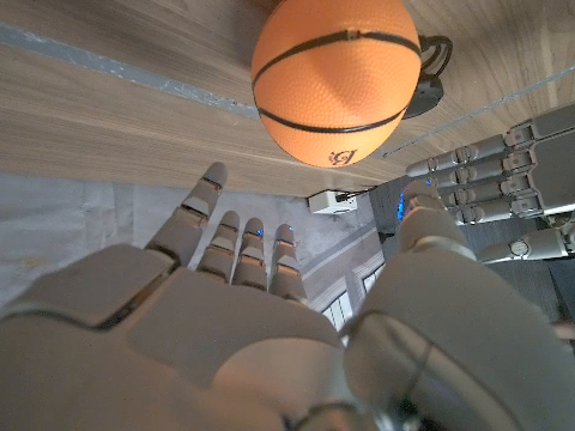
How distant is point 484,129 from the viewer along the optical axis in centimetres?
52.5

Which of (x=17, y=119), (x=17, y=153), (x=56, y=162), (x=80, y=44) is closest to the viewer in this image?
(x=80, y=44)

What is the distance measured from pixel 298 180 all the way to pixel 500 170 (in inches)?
15.08

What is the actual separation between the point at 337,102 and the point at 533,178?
0.233m

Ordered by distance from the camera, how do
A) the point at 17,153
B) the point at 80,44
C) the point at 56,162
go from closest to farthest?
the point at 80,44, the point at 17,153, the point at 56,162

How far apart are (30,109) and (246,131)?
0.222 m

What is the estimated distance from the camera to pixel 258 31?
0.725 feet

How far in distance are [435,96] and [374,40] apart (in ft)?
0.767

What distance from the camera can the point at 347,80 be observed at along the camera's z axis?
15.0 centimetres

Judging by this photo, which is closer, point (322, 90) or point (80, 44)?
point (322, 90)

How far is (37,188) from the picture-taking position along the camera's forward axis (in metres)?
0.375

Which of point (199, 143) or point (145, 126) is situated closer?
point (145, 126)

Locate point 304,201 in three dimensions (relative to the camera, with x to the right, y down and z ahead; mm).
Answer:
(49, -36, 773)

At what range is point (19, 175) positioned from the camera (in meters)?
0.362

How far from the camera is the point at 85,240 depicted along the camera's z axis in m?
0.398

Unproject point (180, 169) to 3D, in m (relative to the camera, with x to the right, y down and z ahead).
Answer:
(-0.179, -0.070, 0.439)

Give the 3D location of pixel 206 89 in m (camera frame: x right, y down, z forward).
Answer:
(-0.083, -0.119, 0.273)

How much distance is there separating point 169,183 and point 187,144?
0.489ft

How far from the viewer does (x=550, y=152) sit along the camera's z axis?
25.4cm

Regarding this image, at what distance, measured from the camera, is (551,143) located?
25.3 centimetres

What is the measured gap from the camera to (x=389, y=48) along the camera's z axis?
150mm

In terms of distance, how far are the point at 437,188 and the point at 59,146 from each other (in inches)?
18.08

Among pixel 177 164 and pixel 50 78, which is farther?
pixel 177 164
